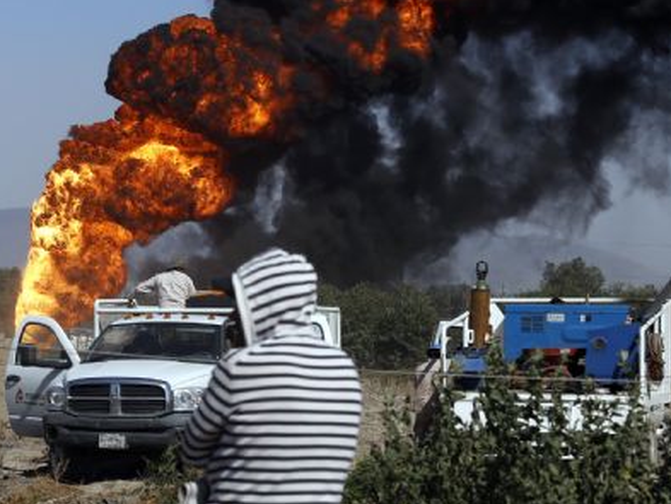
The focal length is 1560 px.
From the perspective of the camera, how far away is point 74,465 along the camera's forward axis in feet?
54.9

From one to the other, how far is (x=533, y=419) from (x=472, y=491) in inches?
20.6

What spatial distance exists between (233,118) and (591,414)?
2563 cm

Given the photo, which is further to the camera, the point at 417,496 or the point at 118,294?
the point at 118,294

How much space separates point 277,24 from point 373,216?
5138 millimetres

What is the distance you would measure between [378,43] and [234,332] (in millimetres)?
28961

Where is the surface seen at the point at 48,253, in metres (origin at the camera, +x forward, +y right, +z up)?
(34.19, -6.35, -0.03)

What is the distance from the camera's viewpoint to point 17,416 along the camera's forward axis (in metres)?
17.2

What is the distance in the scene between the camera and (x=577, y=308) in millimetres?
17900

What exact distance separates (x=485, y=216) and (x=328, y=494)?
31.8m

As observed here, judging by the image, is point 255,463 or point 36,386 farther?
point 36,386

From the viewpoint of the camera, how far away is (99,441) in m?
16.0

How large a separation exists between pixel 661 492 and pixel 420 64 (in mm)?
26024

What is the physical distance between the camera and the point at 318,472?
5.00 meters

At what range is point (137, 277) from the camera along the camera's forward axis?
36.9 metres

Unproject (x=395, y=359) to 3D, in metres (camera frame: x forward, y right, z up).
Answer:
(44.70, 1.69, -3.07)

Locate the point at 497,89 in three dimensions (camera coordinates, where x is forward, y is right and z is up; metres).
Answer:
(34.93, 3.55, 3.57)

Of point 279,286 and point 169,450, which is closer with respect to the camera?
point 279,286

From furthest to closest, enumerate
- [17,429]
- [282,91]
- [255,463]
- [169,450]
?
[282,91] → [17,429] → [169,450] → [255,463]

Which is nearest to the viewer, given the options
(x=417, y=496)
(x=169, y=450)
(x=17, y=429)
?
(x=417, y=496)

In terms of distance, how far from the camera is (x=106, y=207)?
3397cm

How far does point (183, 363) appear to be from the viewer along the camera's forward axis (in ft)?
55.1

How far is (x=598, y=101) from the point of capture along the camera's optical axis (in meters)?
33.9
